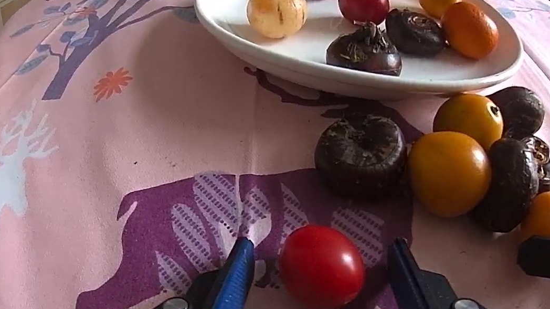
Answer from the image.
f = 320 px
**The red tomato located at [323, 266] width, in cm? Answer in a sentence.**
The span of the red tomato located at [323, 266] from edge to edge is 3.1 cm.

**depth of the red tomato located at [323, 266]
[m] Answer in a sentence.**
Seen from the camera, the red tomato located at [323, 266] lies at a depth of 0.100 m.

